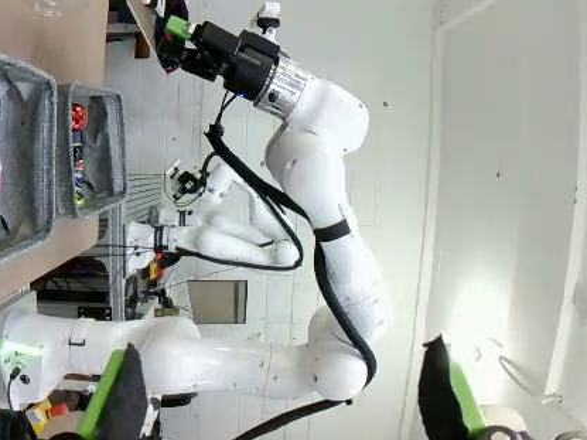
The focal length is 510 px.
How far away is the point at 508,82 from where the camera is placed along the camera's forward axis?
265.8cm

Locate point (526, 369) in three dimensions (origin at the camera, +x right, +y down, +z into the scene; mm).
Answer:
(1193, 750, 2348)

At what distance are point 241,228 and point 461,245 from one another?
1.683m

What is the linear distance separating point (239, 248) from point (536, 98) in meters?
1.670

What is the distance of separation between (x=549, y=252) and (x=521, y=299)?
0.337 m

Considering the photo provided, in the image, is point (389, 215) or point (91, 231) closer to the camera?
point (91, 231)

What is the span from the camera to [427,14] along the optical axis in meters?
3.593

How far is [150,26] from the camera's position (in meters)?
2.338

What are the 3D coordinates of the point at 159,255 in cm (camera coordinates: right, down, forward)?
(-60.1, 15.9, 224.3)

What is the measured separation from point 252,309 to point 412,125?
1.772m

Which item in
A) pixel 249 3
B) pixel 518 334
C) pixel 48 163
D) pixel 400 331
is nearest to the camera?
pixel 48 163

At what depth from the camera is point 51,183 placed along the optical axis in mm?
644

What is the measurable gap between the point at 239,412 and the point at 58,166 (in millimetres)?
3443

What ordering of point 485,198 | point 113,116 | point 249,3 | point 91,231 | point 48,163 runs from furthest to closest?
point 249,3, point 485,198, point 91,231, point 113,116, point 48,163

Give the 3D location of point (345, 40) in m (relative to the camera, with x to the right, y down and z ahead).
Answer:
(0.395, -1.305, 3.579)

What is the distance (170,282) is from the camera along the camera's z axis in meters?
2.891

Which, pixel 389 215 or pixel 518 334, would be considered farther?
pixel 389 215

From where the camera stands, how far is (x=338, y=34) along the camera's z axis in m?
3.569

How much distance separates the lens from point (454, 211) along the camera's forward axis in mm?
3354

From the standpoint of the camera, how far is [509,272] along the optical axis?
2.626m

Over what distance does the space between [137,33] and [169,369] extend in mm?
2939

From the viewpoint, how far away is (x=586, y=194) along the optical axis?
6.602 feet

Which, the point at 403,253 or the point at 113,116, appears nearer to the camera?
the point at 113,116
